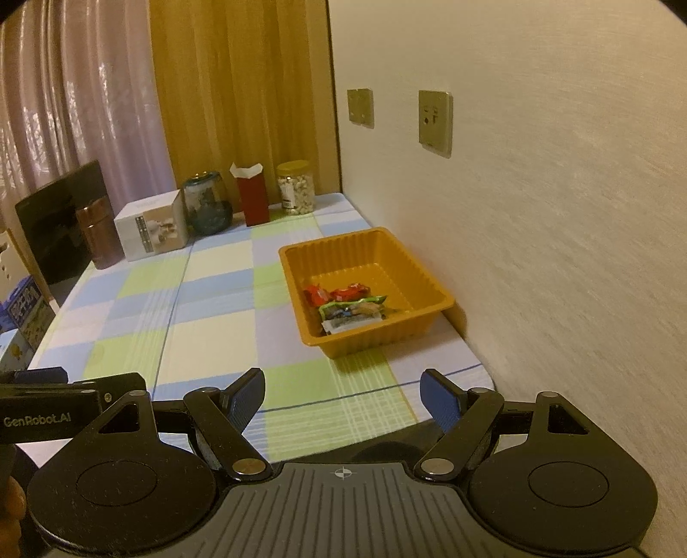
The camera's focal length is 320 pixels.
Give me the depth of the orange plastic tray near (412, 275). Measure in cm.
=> 51.1 cm
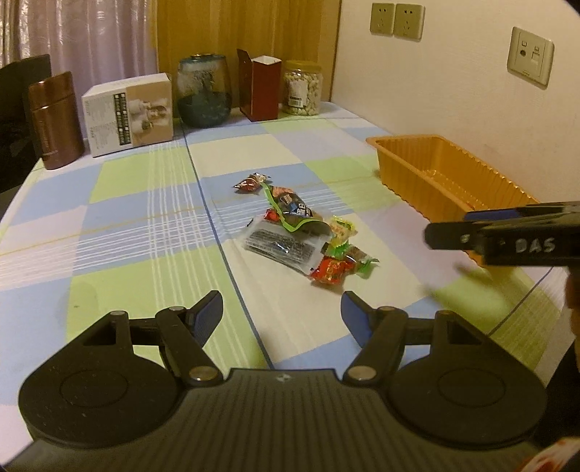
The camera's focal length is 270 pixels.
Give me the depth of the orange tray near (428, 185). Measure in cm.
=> 30.0 cm
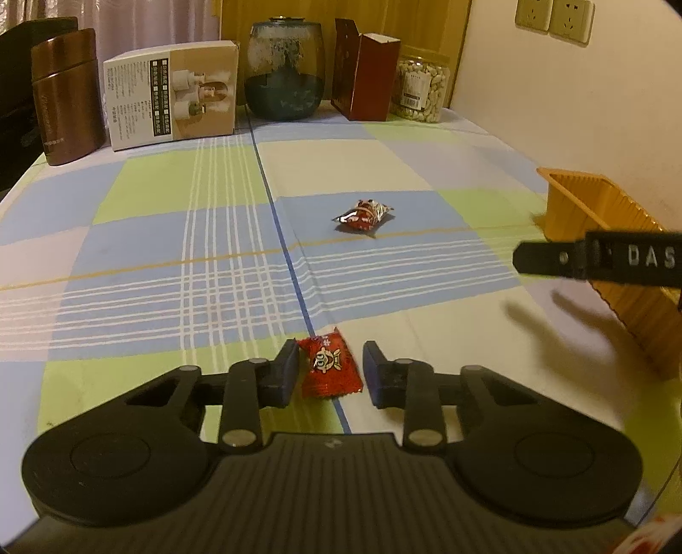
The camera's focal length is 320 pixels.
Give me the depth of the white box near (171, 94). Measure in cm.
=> 32.7 cm
